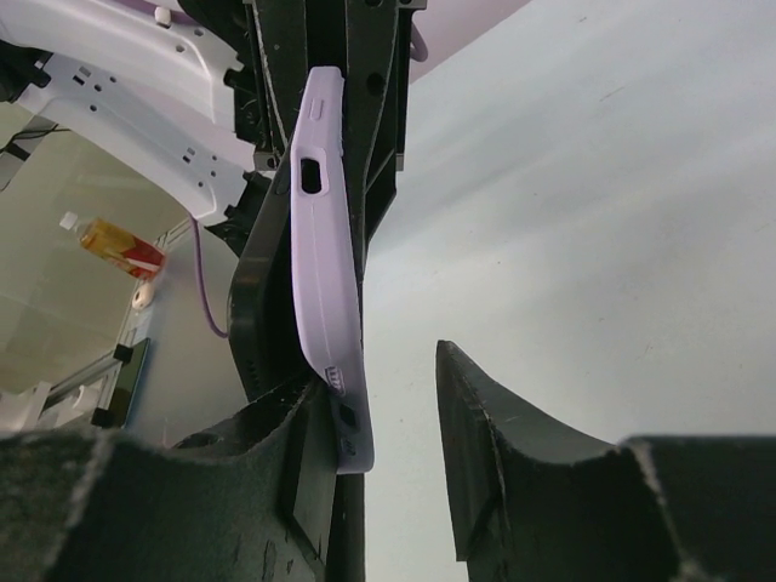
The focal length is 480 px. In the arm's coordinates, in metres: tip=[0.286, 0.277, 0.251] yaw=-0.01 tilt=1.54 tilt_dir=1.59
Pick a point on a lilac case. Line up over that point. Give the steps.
Lilac case: at (327, 309)
Where the gripper would land: (598, 499)
Gap right in the image: about 0.010 m (measured in the arm's xy plane; from this camera angle, the point appears left of the landing spot)
Gap up in the image: about -0.013 m (measured in the arm's xy plane; from this camera angle, the point appears above the landing spot)
Image right, in the arm's axes = (cos(yaw), sin(yaw)) = (cos(-0.01), sin(-0.01)) = (1.000, -0.010)
Image up, in the arm's axes = (-sin(yaw), cos(yaw)) = (0.010, 1.000)
Move = gap right * image right + gap up * image up = 0.010 * (1.000, -0.010) + (-0.013) * (0.010, 1.000) = (0.010, -0.013) m
Target = tip + move = (0.286, 0.277) + (0.010, -0.013) = (0.296, 0.264) m
Distance to move = sqrt(0.010^2 + (-0.013)^2) = 0.016 m
Lined up already (within 0.02 m)? 0.016 < 0.02, so yes
